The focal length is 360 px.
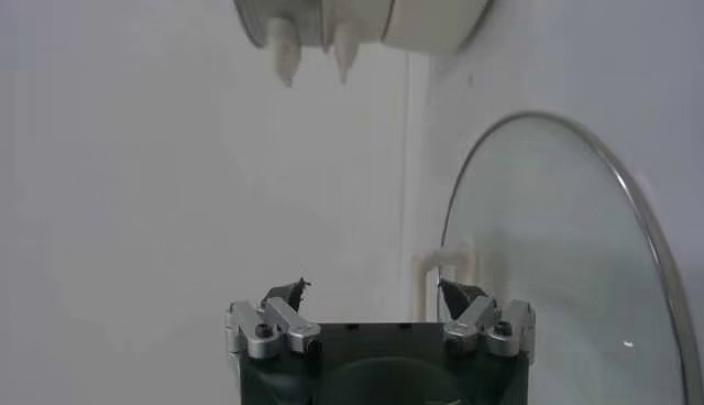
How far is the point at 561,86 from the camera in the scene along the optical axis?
0.220m

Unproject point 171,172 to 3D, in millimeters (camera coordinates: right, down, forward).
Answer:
(-309, -62, 616)

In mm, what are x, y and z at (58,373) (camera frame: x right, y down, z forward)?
(-472, 265, 579)

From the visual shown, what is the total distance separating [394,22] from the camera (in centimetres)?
30.5

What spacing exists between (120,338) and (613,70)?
71.7cm

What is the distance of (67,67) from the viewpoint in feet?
1.978

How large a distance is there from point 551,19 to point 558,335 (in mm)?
196

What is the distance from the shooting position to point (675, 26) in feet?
0.511

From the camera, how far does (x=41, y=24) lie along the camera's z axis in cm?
59.8

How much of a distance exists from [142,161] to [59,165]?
0.130 m

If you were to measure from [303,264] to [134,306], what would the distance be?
28.5 cm

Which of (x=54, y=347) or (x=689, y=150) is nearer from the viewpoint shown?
(x=689, y=150)

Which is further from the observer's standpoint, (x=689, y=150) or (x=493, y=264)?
(x=493, y=264)

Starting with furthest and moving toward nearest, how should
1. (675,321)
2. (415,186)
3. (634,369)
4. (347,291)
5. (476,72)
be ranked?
(347,291) > (415,186) > (476,72) > (634,369) > (675,321)

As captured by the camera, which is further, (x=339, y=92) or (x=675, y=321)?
(x=339, y=92)

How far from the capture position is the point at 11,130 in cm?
59.0

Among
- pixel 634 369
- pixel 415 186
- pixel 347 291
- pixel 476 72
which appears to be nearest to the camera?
pixel 634 369

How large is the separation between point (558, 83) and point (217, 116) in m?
0.552

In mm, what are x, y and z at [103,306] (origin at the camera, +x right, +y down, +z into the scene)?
(-409, 161, 593)

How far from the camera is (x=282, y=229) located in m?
0.635

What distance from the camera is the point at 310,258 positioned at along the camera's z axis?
0.639 m

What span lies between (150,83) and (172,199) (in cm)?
20.4

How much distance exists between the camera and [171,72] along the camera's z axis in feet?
2.045
